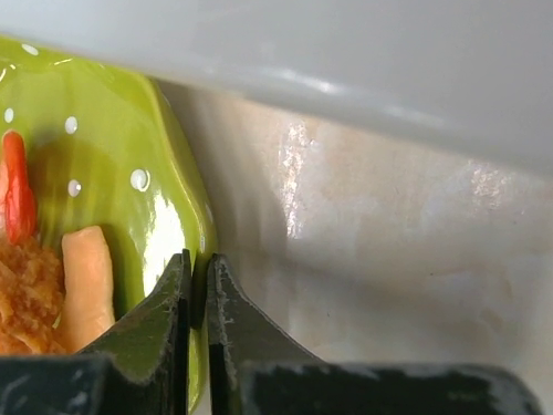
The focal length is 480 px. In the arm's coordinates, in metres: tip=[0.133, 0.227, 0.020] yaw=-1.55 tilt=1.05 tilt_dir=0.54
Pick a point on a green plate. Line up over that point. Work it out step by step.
Green plate: pixel (115, 178)
Spot straight below the gripper: (232, 253)
Offset right in the picture ≈ -0.047 m
Offset up in the picture ≈ 0.025 m
Picture right, in the arm's axes = (cos(yaw), sin(yaw)) = (cos(-1.55), sin(-1.55)) = (0.021, -1.000)
Picture up, in the arm's axes = (-sin(yaw), cos(yaw)) = (1.000, 0.021)
Move = offset right · picture right + offset up · picture up = -0.047 · (0.021, -1.000) + 0.025 · (1.000, 0.021) = (0.024, 0.048) m
New position = tip + move = (0.133, 0.227) + (0.024, 0.048) = (0.157, 0.275) m
Length of the move = √(0.024² + 0.048²) = 0.054 m
Lined up to begin with (within 0.02 m)? 0.054 ≥ 0.02, so no
